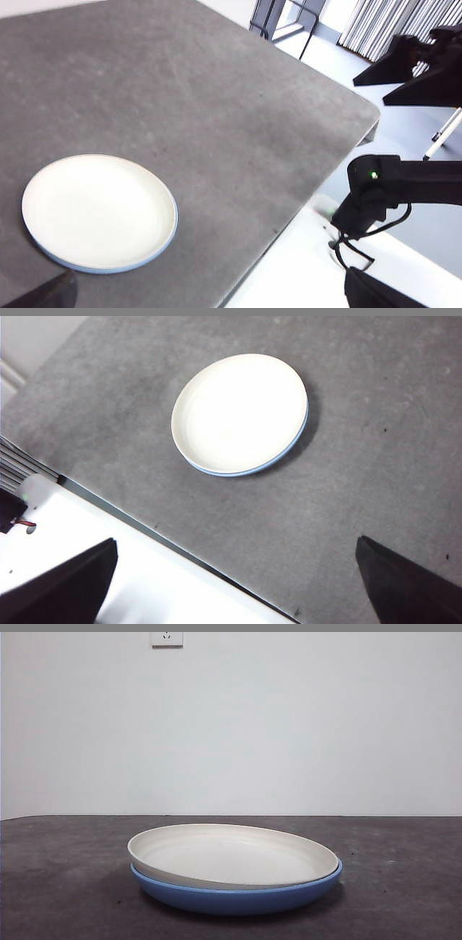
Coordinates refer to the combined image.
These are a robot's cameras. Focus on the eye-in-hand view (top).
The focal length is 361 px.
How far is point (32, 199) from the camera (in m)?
0.503
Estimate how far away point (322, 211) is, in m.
0.653
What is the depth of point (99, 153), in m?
0.614
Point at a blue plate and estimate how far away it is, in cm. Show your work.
Pixel: (160, 246)
Opposite edges: (21, 214), (177, 214)
Span in the image = 177 - 21 = 156 px
Real span ≈ 21.1 cm
Distance = focal length * real span / span in the image = 361 * 21.1 / 156 = 48.8 cm
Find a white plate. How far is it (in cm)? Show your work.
Pixel: (96, 209)
Opposite edges: (22, 214), (177, 214)
Span in the image = 177 - 22 = 155 px
Real span ≈ 20.9 cm
Distance = focal length * real span / span in the image = 361 * 20.9 / 155 = 48.7 cm
